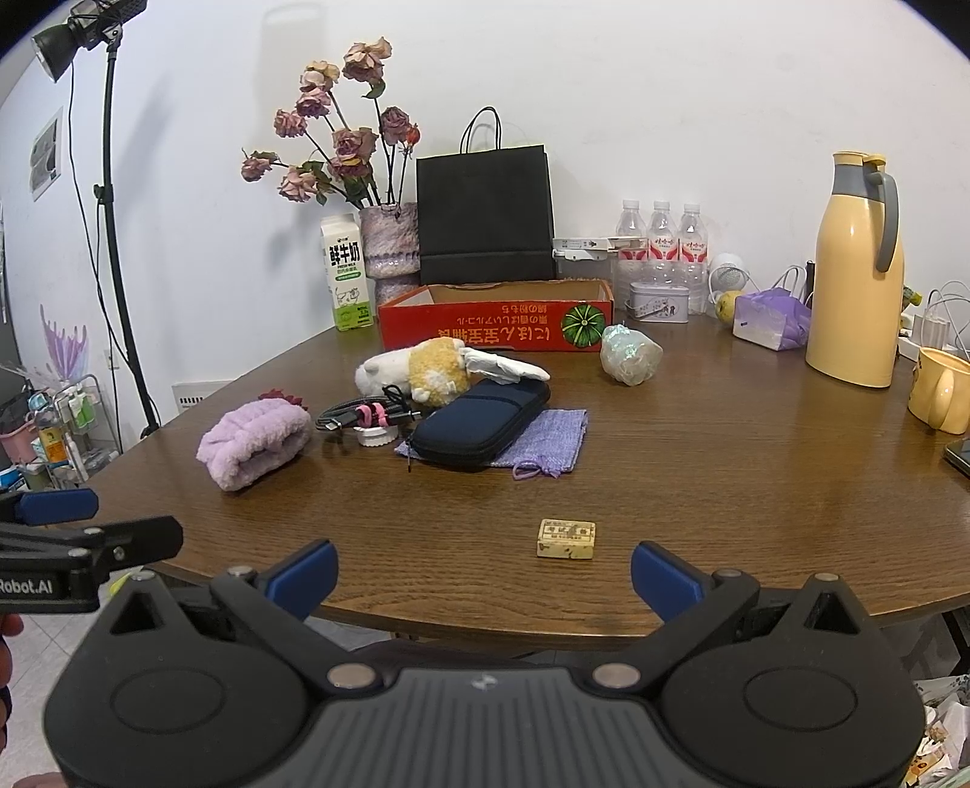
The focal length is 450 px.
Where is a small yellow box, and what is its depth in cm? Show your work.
Position in the image: (561, 537)
Edge pixels: (538, 537), (594, 541)
Size in the image = sqrt((594 - 538)^2 + (541 - 537)^2) = 56 px
Real size: about 3.0 cm
Depth = focal length * real size / size in the image = 450 * 3.0 / 56 = 24.1 cm
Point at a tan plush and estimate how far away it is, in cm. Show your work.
Position in the image: (436, 365)
Edge pixels: (408, 377), (465, 368)
Size in the image = sqrt((465 - 408)^2 + (377 - 368)^2) = 58 px
Real size: about 5.3 cm
Depth = focal length * real size / size in the image = 450 * 5.3 / 58 = 41.1 cm
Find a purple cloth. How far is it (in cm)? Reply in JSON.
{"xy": [550, 441], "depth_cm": 34.0}
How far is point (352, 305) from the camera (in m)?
0.83
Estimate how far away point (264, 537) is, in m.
0.27
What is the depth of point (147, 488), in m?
0.33
